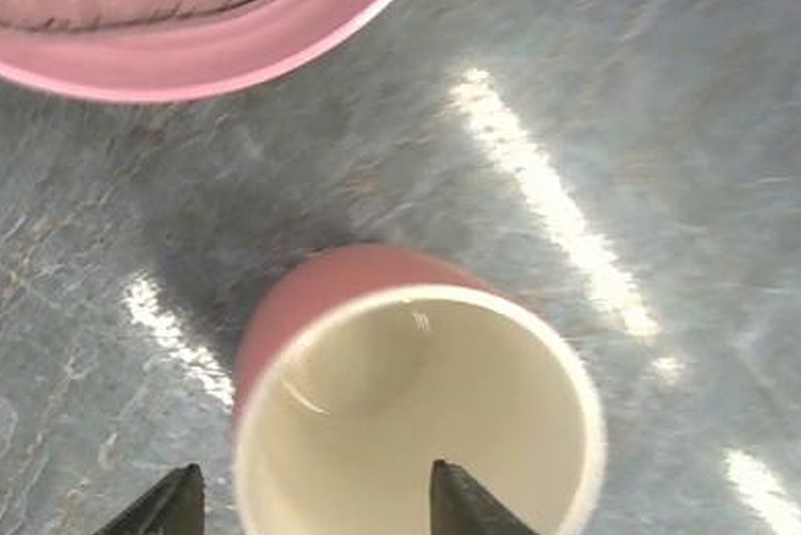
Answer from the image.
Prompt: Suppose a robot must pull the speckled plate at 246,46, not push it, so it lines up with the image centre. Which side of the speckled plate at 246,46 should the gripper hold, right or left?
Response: right

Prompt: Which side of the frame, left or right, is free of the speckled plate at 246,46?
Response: right

